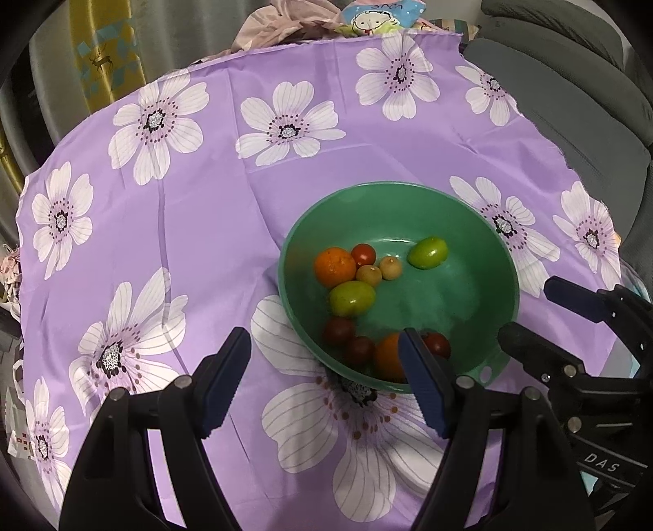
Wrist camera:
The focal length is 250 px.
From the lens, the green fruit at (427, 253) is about 253 mm away.
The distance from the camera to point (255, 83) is 415 mm.
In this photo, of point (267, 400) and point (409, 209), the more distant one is point (409, 209).
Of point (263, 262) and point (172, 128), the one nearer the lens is point (263, 262).
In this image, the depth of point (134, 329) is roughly 223 mm.
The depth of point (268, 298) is 223 mm.
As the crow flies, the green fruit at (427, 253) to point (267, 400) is 217 mm.
